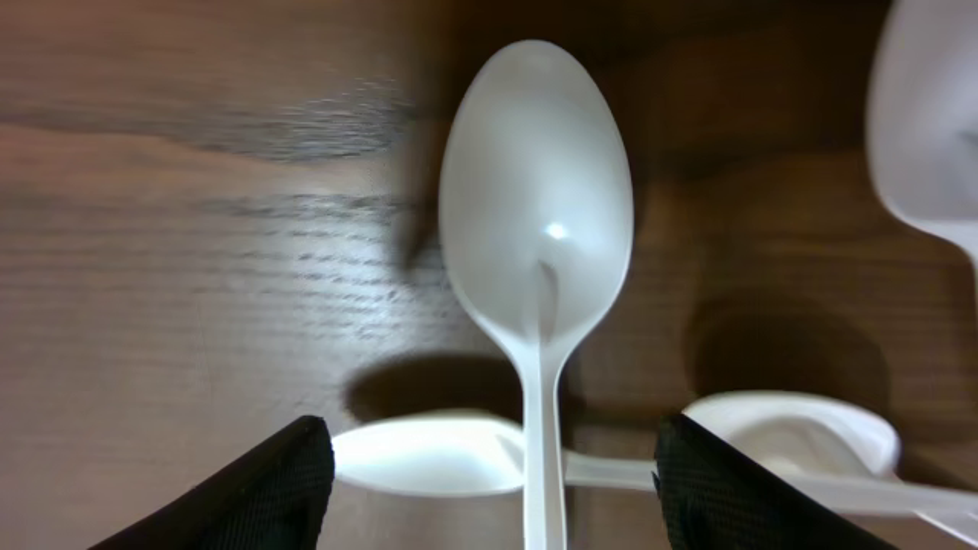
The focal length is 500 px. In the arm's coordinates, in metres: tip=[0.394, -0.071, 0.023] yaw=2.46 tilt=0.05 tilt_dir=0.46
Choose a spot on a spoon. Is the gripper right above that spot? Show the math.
Spoon: pixel (535, 200)
Spot straight below the gripper: (487, 348)
Offset right in the image ≈ 0.010 m
Offset up in the image ≈ 0.044 m
Image right, in the arm's axes = (cos(yaw), sin(yaw)) = (cos(2.46), sin(2.46)) = (-0.777, 0.630)
Image up, in the arm's axes = (-sin(yaw), cos(yaw)) = (-0.630, -0.777)
Move = offset right * image right + offset up * image up = 0.010 * (-0.777, 0.630) + 0.044 * (-0.630, -0.777) = (-0.035, -0.028) m
Target = tip + move = (0.394, -0.071) + (-0.035, -0.028) = (0.359, -0.099) m
Length of the move = sqrt((-0.035)^2 + (-0.028)^2) = 0.045 m
Lined up (within 0.02 m)? 0.045 >= 0.02, so no
